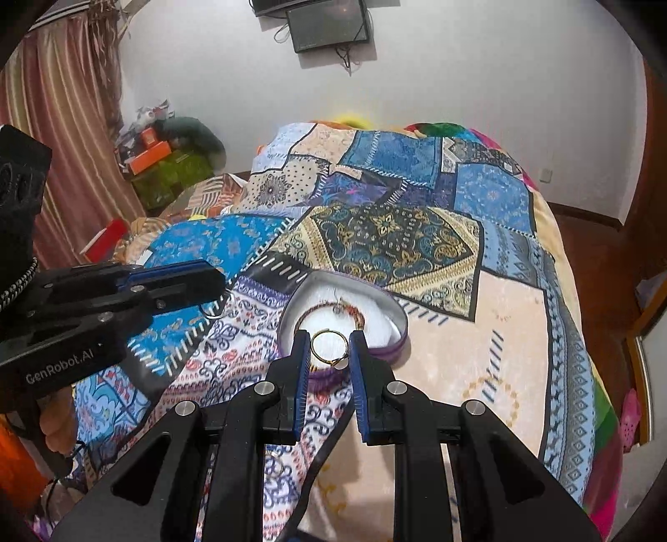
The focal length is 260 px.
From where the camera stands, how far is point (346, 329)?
19.9 cm

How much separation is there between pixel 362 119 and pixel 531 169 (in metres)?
1.064

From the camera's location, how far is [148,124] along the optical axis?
44.23 inches

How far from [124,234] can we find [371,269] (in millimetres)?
1146

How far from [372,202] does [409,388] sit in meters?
0.358

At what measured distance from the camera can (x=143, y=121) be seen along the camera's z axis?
1.144m

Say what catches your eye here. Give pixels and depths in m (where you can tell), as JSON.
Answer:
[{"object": "beaded bracelet", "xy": [358, 315]}, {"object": "small ring", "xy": [213, 311]}, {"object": "round purple tin", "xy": [397, 321], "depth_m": 0.191}, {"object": "patchwork bedspread", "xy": [395, 234], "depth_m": 0.285}, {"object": "gold hoop earring", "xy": [327, 344]}]

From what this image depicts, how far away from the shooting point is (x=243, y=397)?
7.2 cm

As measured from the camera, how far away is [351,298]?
217 millimetres

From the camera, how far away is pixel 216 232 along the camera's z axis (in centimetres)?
36.2

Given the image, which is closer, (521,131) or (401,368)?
(401,368)

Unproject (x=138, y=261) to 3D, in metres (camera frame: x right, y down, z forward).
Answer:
(-0.324, -0.025, 0.363)

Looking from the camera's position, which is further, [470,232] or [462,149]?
[462,149]

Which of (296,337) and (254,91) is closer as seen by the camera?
(296,337)

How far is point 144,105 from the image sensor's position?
1.351m

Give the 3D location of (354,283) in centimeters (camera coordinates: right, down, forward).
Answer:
(2.6, 0.7, 22.0)

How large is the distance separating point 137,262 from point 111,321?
0.382 metres

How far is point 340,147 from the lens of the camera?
65.6cm
